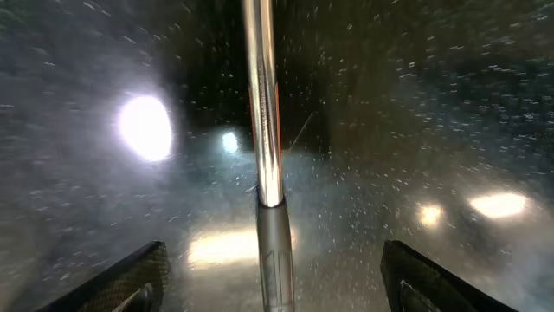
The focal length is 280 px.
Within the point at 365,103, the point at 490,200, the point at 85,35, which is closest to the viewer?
the point at 85,35

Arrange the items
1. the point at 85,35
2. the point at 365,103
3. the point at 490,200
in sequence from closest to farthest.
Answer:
the point at 85,35 → the point at 365,103 → the point at 490,200

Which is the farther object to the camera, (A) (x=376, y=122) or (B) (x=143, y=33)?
(A) (x=376, y=122)

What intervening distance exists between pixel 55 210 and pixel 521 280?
0.881 ft

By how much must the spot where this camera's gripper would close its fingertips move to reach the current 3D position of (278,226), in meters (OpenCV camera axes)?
(0.001, -0.002, 0.021)

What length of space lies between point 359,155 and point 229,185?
59mm

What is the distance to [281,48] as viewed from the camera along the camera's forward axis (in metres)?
0.10

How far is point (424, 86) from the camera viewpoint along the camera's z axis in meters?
0.12

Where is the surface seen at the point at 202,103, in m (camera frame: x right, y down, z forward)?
(-0.028, -0.021, 0.109)

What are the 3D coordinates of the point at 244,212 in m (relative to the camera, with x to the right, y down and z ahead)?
(-0.015, 0.026, 0.134)

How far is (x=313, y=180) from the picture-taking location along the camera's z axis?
0.428 ft

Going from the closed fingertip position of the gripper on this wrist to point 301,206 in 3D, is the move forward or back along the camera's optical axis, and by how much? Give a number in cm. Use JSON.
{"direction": "forward", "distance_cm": 3.7}

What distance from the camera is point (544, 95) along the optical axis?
124 mm

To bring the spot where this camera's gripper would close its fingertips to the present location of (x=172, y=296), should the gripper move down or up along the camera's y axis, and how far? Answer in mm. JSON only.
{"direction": "down", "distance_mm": 45}

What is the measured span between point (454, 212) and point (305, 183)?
0.09m

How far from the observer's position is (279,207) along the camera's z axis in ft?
0.39

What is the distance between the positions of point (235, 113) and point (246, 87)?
0.036 ft

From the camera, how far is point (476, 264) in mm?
171

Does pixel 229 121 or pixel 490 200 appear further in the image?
pixel 490 200

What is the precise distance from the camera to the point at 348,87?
112 millimetres

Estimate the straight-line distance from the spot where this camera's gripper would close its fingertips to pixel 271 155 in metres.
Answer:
0.03

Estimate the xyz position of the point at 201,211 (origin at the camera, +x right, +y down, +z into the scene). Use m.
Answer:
(-0.034, 0.024, 0.131)

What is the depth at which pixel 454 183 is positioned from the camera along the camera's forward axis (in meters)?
0.14

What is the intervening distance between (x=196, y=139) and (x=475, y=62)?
117 mm

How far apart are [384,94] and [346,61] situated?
2.2cm

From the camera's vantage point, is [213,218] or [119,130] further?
[213,218]

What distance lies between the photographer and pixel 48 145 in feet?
0.36
